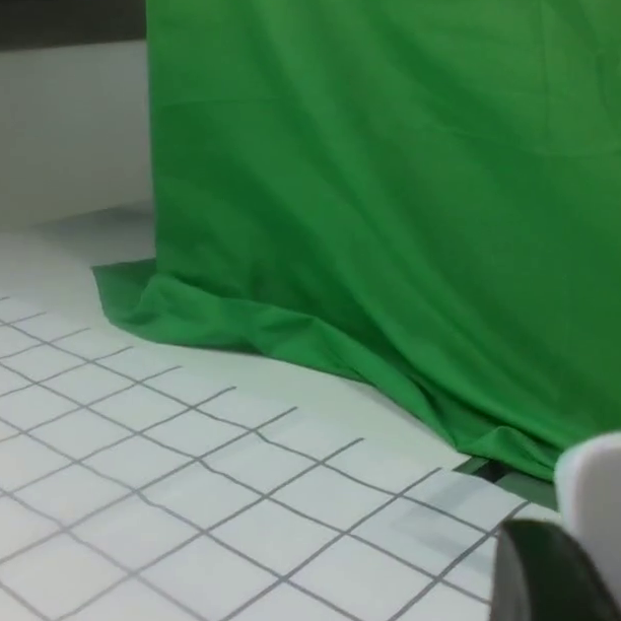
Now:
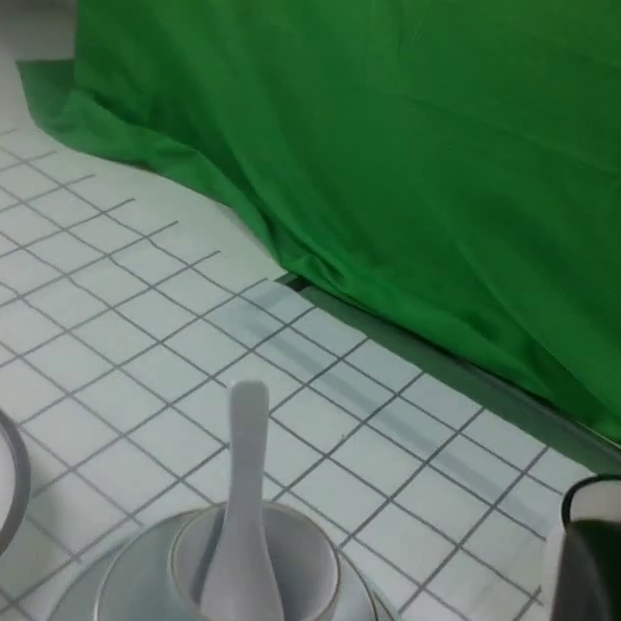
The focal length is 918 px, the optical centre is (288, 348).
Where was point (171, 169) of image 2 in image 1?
[283, 347]
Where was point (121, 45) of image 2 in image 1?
[209, 209]
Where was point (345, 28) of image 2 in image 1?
[510, 86]
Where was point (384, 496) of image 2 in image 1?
out of view
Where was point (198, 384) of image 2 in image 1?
out of view
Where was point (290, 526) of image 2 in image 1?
out of view
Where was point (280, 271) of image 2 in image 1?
[458, 457]
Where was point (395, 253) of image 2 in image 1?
out of view
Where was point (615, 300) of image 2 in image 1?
out of view
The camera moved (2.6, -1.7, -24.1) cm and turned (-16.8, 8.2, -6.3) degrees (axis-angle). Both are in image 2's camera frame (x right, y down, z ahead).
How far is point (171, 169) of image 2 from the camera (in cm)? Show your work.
Same point in image 1: (283, 347)
Lens distortion: small
Corrected for the turn = (283, 347) rotated by (16.8, -8.2, 6.3) degrees = (162, 60)
Parallax in y = 60 - 169 = -109 px
Pixels from centre = 60 - 348 = -288 px
Depth = (focal length × move down - pixels from centre × move ahead) / parallax = (918 × (-1.7) - (-288) × (-24.1)) / (-109) = (-1560.6 - 6940.8) / (-109) = -8501.4 / (-109) = 78.0 cm
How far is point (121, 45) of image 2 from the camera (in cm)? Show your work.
Same point in image 1: (209, 209)
Lens distortion: small
Corrected for the turn = (209, 209) rotated by (16.8, -8.2, 6.3) degrees = (93, -112)
Parallax in y = -112 - 45 = -157 px
Pixels from centre = -112 - 348 = -460 px
Depth = (focal length × move down - pixels from centre × move ahead) / parallax = (918 × (-1.7) - (-460) × (-24.1)) / (-157) = (-1560.6 - 11086) / (-157) = -12646.6 / (-157) = 80.6 cm
